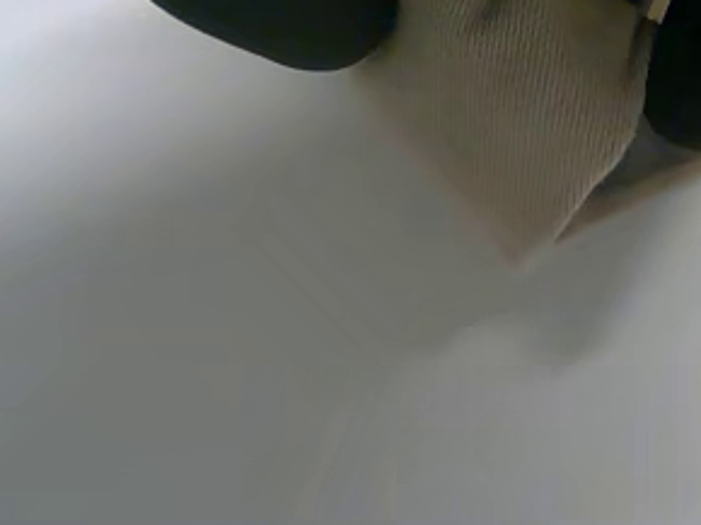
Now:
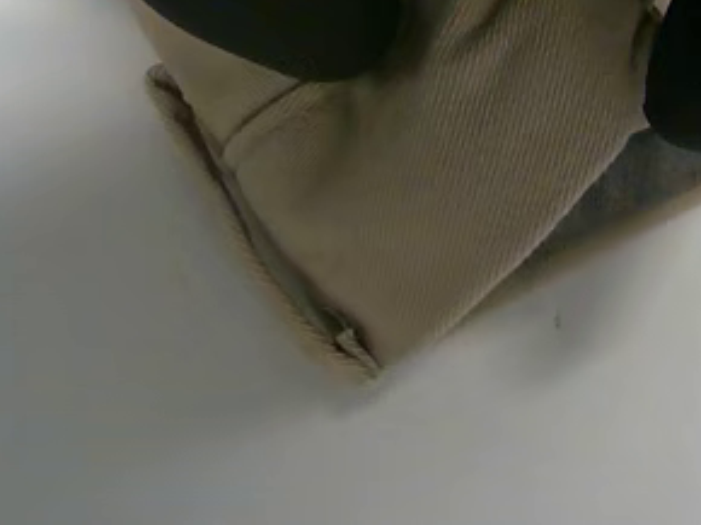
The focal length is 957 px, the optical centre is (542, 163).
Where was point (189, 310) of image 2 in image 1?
[366, 254]
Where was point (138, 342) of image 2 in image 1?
[326, 280]
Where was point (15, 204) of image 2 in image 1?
[224, 165]
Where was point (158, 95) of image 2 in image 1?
hidden
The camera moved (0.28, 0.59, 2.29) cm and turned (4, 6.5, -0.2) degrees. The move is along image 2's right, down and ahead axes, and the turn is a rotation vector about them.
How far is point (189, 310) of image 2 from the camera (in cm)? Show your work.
Same point in image 1: (366, 254)
Lens distortion: small
With the camera's turn undone = (366, 254) rotated by (-4, -6.5, 0.2) degrees = (248, 325)
Disparity in x = 248 − 189 = 59 px
Pixels from centre = 248 − 542 = -294 px
Depth = (focal length × move right − pixels from centre × move ahead) ÷ disparity = (957 × 0.28 − (-294) × 2.29) ÷ 59 = (267.96 − (-673.26)) ÷ 59 = 941.22 ÷ 59 = 16.0 cm
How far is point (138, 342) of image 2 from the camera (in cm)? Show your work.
Same point in image 1: (326, 280)
Lens distortion: small
With the camera's turn undone = (326, 280) rotated by (-4, -6.5, 0.2) degrees = (205, 353)
Disparity in x = 205 − 138 = 67 px
Pixels from centre = 205 − 542 = -337 px
Depth = (focal length × move right − pixels from centre × move ahead) ÷ disparity = (957 × 0.28 − (-337) × 2.29) ÷ 67 = (267.96 − (-771.73)) ÷ 67 = 1039.69 ÷ 67 = 15.5 cm
